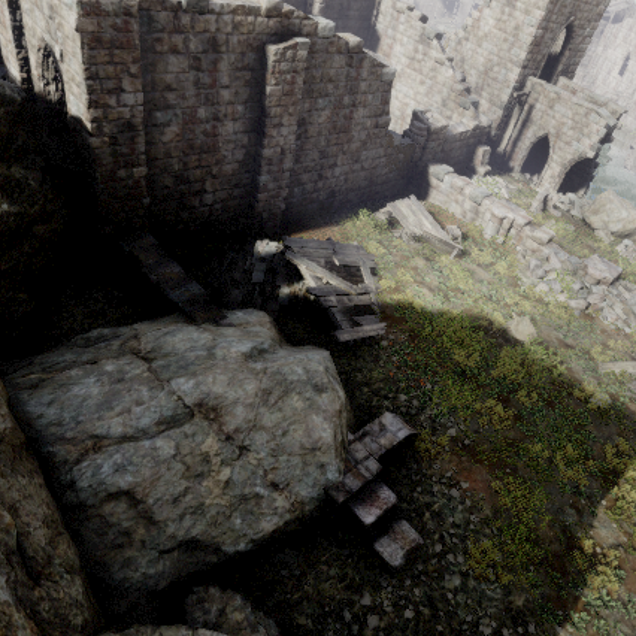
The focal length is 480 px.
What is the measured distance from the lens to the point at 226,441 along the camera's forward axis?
9351 mm

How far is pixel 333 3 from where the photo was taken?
81.7 feet

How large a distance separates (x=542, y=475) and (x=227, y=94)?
43.6 ft

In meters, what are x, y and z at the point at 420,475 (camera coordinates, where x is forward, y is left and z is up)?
(10.82, -2.38, -3.55)

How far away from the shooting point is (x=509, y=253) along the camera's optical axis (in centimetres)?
1972

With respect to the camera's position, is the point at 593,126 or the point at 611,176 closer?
the point at 593,126

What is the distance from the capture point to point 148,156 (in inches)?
539

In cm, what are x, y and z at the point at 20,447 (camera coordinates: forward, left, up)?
(811, 453, -197)

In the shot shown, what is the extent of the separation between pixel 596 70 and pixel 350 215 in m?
59.1

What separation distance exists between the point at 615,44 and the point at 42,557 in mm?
72929

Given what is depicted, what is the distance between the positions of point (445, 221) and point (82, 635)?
1890 centimetres

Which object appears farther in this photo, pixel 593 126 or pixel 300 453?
pixel 593 126

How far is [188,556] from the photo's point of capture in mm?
8638

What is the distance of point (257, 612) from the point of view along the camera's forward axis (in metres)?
8.11

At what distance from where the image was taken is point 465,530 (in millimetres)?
9944

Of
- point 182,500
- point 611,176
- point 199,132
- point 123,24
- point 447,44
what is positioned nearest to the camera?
point 182,500

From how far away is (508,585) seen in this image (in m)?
9.16

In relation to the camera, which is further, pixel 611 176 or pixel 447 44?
pixel 611 176

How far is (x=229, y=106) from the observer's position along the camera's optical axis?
558 inches

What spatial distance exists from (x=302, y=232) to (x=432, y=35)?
48.8ft

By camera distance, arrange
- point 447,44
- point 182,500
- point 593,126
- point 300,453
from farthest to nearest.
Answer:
point 447,44, point 593,126, point 300,453, point 182,500

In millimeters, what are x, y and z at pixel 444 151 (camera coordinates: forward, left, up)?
(23227, -6476, 8466)

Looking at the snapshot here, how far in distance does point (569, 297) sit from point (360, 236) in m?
8.42
